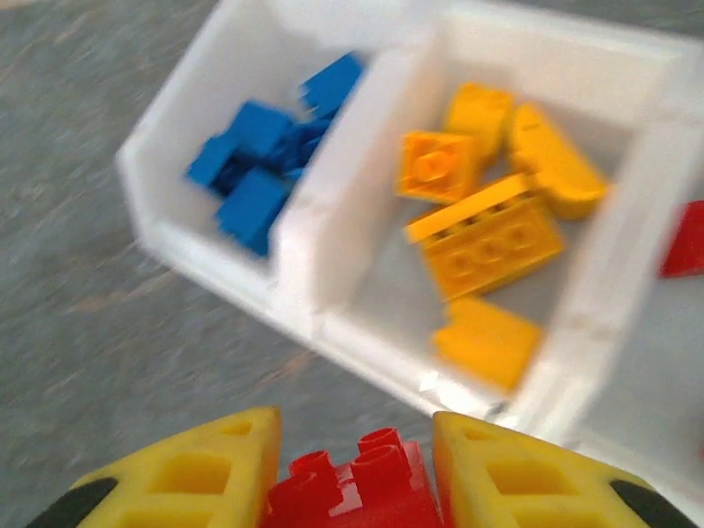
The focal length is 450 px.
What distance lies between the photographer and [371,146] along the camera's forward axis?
7.94 inches

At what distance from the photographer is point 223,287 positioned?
25.5 centimetres

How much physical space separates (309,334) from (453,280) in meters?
0.077

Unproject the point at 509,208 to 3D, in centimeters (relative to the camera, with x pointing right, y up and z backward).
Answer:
(8.0, 2.8, -22.5)

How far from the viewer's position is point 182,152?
0.875 feet

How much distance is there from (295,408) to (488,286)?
127mm

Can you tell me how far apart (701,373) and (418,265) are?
14.3 centimetres

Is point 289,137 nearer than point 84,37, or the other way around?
point 289,137

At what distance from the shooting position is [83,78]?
1.307 feet

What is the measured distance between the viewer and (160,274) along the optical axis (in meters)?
0.310

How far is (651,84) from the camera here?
187 millimetres

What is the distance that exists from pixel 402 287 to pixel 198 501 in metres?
0.202

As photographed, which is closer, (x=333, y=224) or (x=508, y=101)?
(x=333, y=224)

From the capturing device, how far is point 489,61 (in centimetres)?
22.5

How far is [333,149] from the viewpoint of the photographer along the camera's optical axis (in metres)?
0.205

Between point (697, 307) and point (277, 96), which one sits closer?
point (697, 307)

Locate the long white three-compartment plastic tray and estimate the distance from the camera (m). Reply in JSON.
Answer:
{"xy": [320, 209], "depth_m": 0.197}

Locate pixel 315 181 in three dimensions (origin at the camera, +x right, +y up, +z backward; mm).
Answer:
(-16, 37, -203)

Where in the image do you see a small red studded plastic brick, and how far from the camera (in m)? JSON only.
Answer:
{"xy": [360, 505], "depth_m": 0.075}
